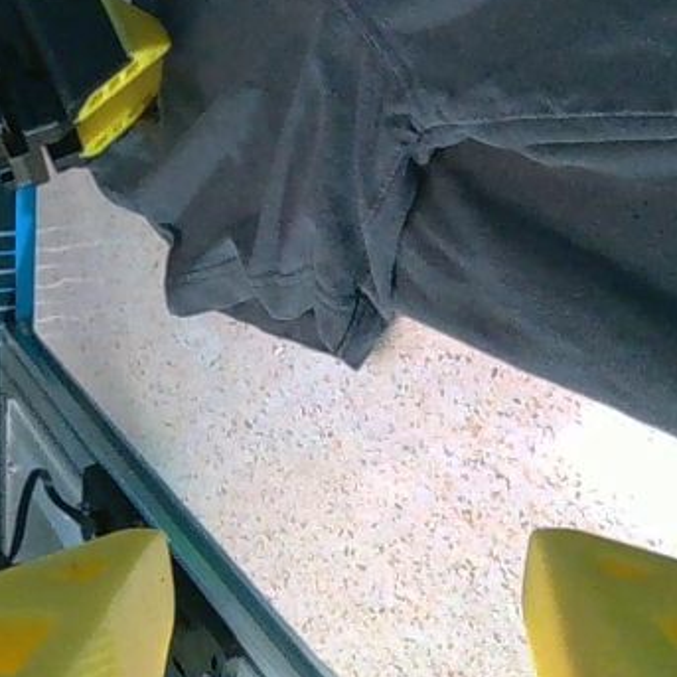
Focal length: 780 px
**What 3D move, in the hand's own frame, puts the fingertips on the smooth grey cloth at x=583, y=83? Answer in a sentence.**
The three-part move needed to put the fingertips on the smooth grey cloth at x=583, y=83 is 2.7 inches to the right, 1.0 inches up and 6.0 inches forward.

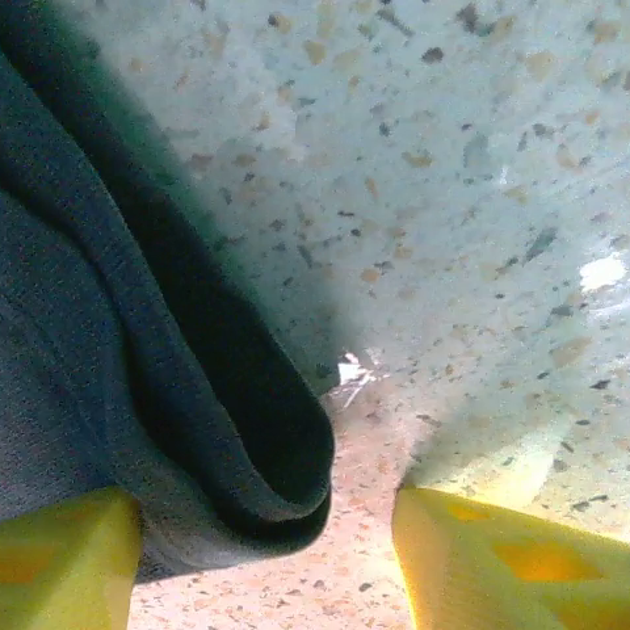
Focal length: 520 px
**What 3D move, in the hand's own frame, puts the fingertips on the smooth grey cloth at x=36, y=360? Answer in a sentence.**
The three-part move needed to put the fingertips on the smooth grey cloth at x=36, y=360 is 1.5 inches to the left, 1.2 inches up and 0.1 inches forward.

